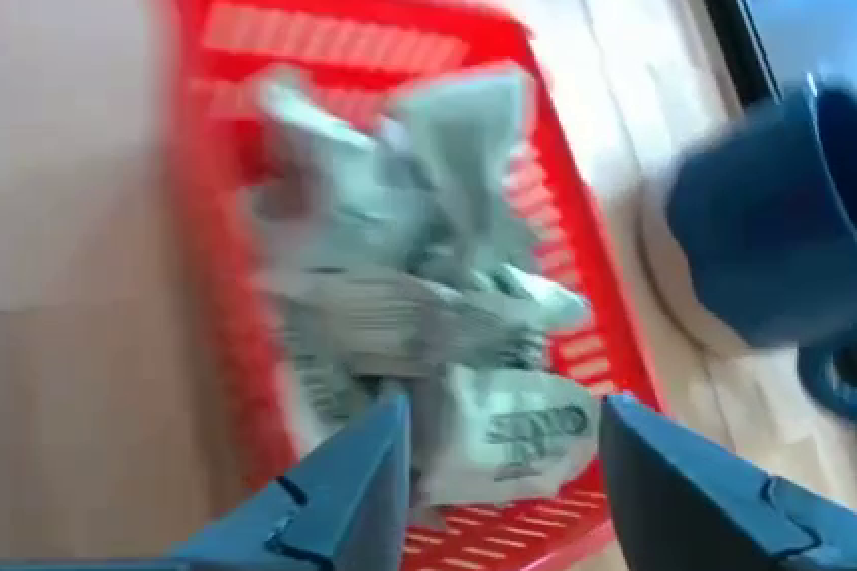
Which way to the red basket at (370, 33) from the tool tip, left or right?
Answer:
Left.
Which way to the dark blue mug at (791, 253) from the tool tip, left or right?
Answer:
Right.
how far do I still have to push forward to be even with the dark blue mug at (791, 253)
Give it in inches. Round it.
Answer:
6 in.
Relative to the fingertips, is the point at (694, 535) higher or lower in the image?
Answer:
Lower.
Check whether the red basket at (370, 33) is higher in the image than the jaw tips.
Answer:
Yes.
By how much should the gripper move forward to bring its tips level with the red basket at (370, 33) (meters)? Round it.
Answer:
0.10 m.
